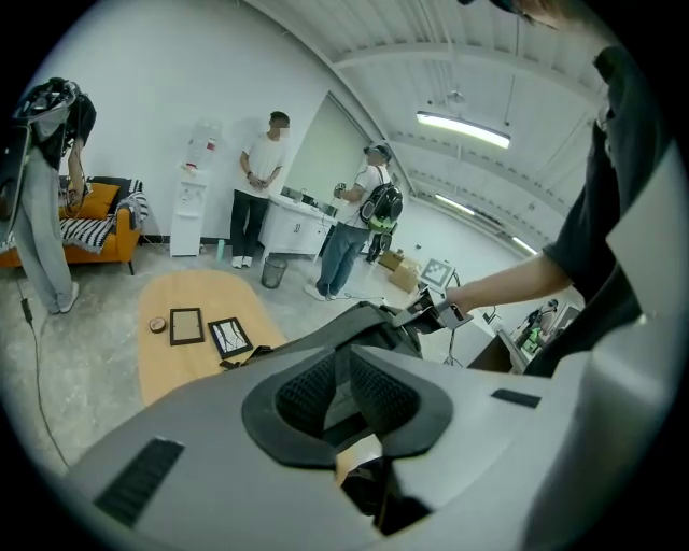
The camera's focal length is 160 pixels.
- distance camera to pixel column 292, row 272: 1937 millimeters
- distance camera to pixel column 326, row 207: 2817 millimeters
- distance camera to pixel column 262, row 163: 1374 millimeters
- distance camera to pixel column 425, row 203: 4749 millimeters
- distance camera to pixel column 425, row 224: 4890 millimeters
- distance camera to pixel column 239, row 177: 1431 millimeters
